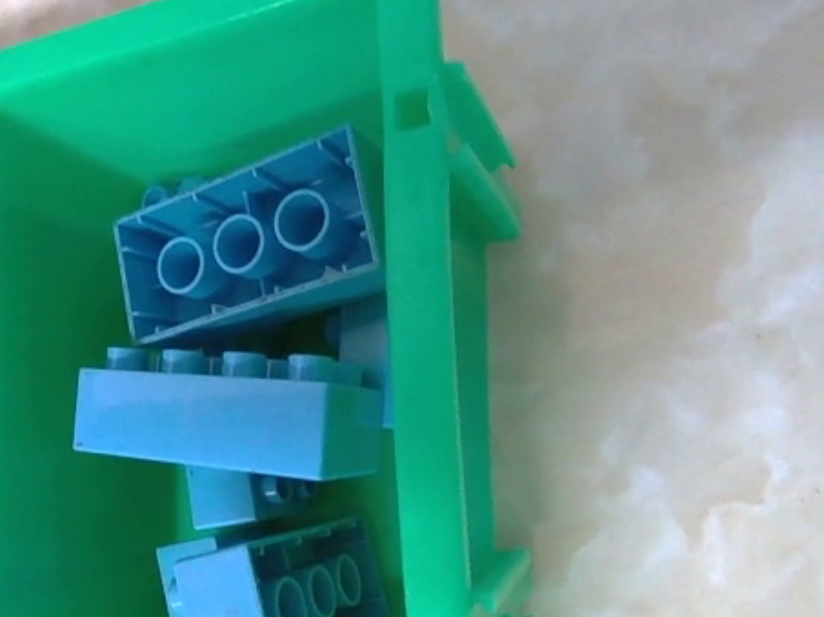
Operator: What is the length of the blue plastic brick seen at (295,417) at its widest or tallest, whichever is longer?
Robot: 6.8 cm
Operator: How far does the camera sit from the green bin seen at (195,84)?
Robot: 15.9 cm
Operator: Check whether the width of the blue plastic brick seen at (295,417) is under 6 cm.
Robot: Yes
Operator: Next, the distance between the blue lego seen at (268,612) and the green bin seen at (195,84).
Robot: 11.7 cm
